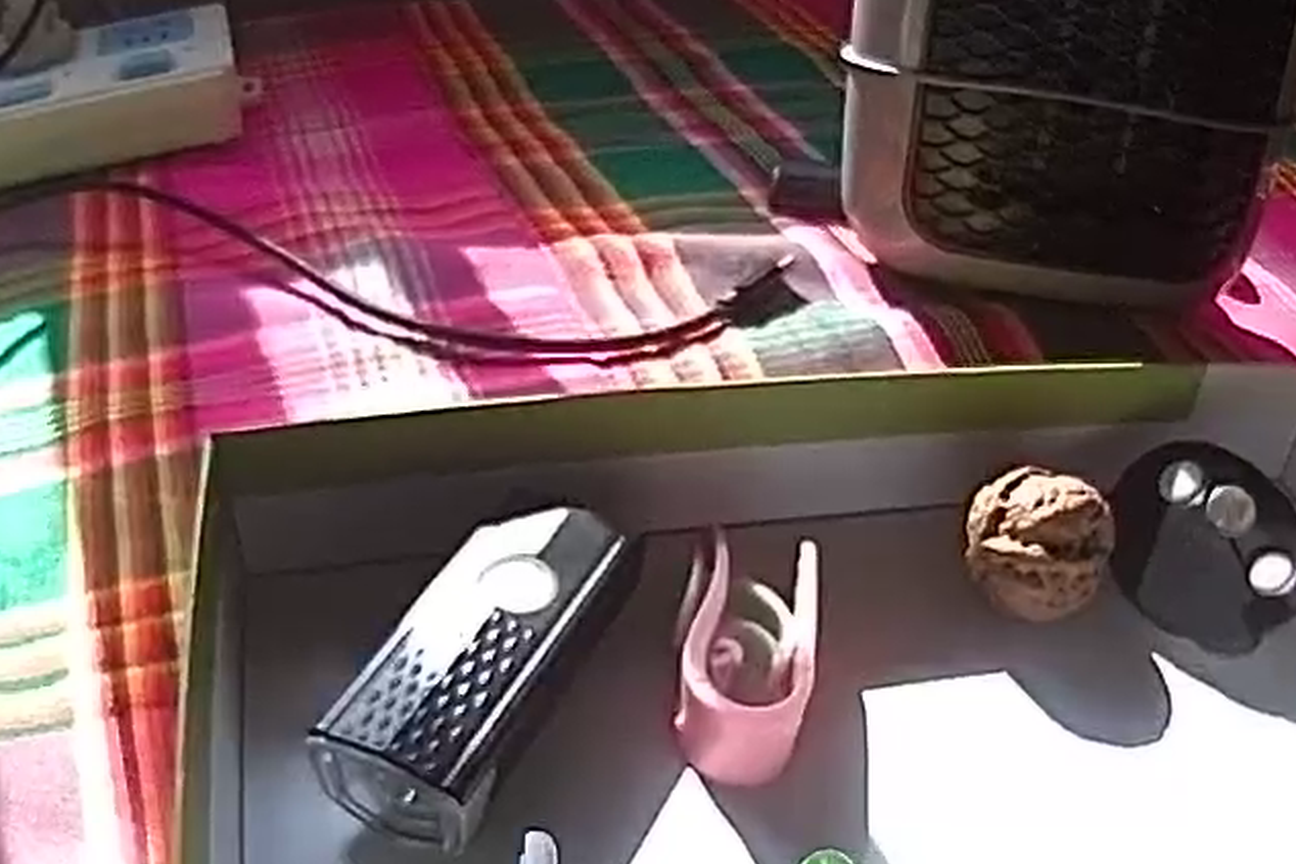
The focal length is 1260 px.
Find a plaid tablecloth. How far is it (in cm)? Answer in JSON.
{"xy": [19, 856], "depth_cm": 18.6}
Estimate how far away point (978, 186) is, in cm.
29.2
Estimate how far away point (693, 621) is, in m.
0.212
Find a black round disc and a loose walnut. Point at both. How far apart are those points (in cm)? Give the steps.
Black round disc: pixel (1221, 542), depth ≈ 23.3 cm
Loose walnut: pixel (1037, 517), depth ≈ 22.1 cm
Difference across the image ≈ 4.3 cm
Depth difference = 23.3 − 22.1 = 1.2 cm
Total distance = √(difference across the image² + depth difference²) = √(4.3² + 1.2²) = 4.5 cm
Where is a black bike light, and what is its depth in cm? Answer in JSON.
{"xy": [473, 673], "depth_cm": 19.1}
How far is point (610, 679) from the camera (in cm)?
22.1
